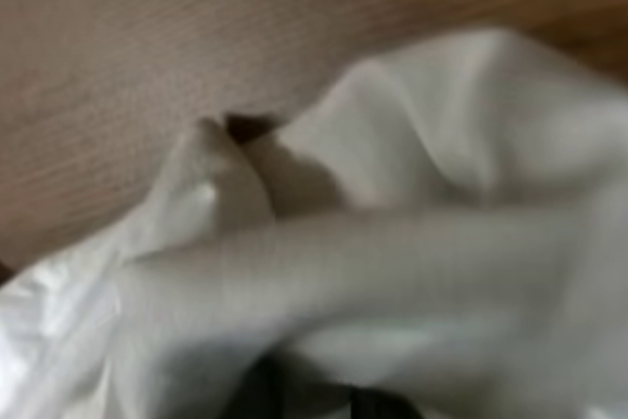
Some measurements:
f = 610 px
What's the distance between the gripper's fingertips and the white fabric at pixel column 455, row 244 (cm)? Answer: 3.1 centimetres
